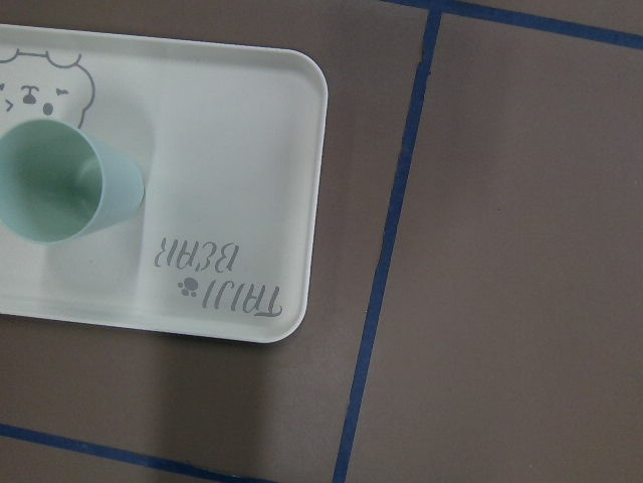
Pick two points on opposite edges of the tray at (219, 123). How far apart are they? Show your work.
Real size ~ 22.5 cm
Edges: (140, 328), (165, 39)
Size in pixels = sqrt((165 - 140)**2 + (328 - 39)**2) = 290 px
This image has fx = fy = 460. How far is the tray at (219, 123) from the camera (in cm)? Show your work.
Depth = focal length * real size / size in pixels = 460 * 22.5 / 290 = 35.7 cm
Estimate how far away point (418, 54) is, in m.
0.355
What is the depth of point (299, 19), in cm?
35.5
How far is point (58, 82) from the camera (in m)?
0.363
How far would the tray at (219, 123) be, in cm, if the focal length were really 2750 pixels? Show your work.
Depth = focal length * real size / size in pixels = 2750 * 22.5 / 290 = 213.4 cm
